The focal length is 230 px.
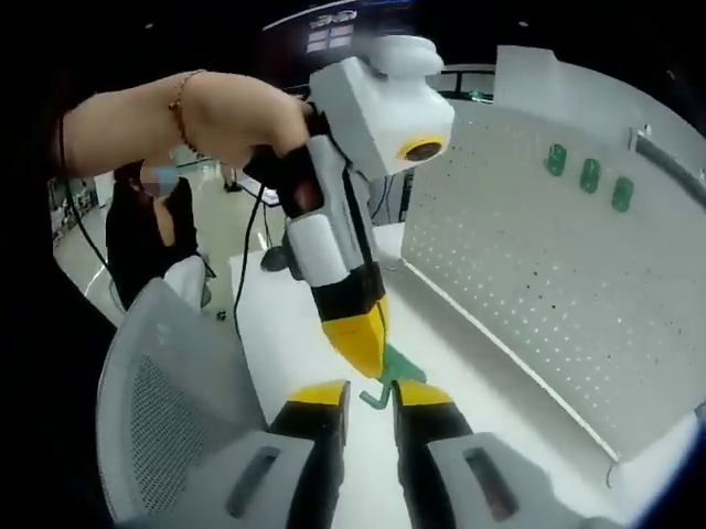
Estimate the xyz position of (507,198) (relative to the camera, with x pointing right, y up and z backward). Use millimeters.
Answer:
(207, 106, -290)

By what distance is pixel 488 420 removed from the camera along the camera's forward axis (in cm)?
24.2

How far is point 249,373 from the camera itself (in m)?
0.278

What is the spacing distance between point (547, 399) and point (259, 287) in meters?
0.572

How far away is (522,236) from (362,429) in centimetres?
33.9

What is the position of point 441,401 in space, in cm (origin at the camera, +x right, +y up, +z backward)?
(3.1, -5.4, -8.3)

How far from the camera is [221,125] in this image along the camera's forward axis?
0.307 ft

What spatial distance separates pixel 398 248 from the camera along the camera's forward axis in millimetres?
610

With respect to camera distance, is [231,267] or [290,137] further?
[231,267]

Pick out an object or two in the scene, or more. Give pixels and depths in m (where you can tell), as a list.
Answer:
- small green plate (405, 365): 0.131 m
- white pegboard (530, 266): 0.284 m
- grey mesh chair (164, 408)

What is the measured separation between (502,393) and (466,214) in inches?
11.82

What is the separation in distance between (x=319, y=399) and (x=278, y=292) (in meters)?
0.377

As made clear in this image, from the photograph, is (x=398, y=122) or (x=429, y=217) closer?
(x=398, y=122)

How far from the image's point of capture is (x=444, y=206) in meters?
0.404

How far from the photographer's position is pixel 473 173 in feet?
1.076

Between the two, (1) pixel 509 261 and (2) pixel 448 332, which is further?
(2) pixel 448 332

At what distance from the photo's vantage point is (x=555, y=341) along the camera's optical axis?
25.8 cm

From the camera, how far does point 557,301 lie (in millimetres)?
251
